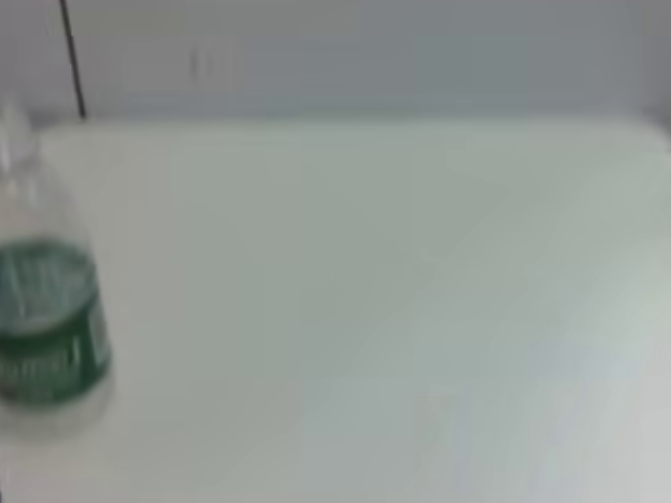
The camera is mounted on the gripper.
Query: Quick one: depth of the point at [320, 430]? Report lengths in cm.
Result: Approx. 53.6 cm.
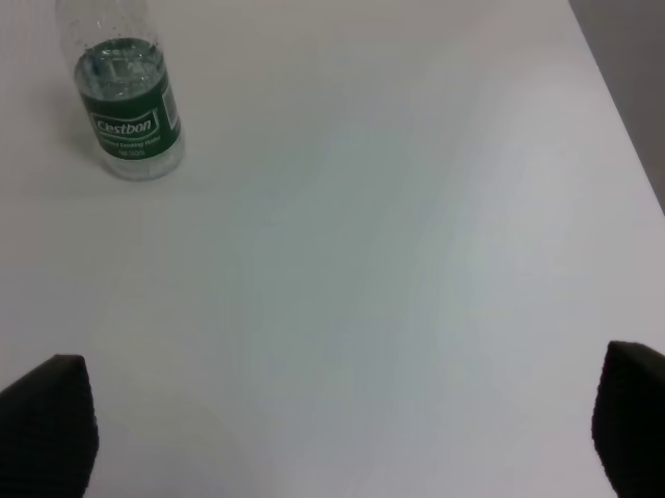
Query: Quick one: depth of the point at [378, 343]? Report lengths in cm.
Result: Approx. 38.1 cm.
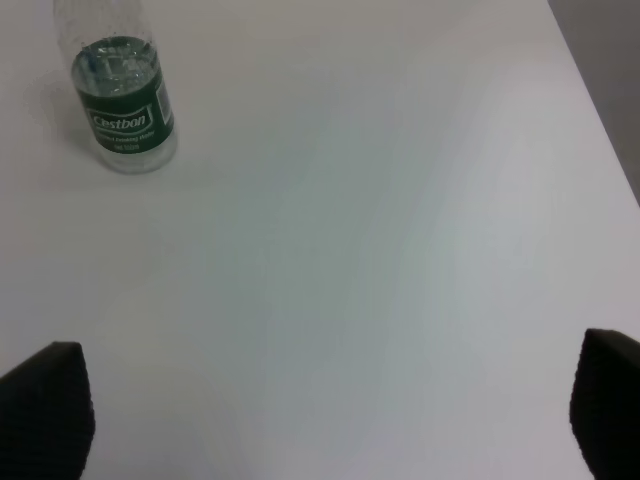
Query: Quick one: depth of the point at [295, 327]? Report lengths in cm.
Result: Approx. 37.7 cm.
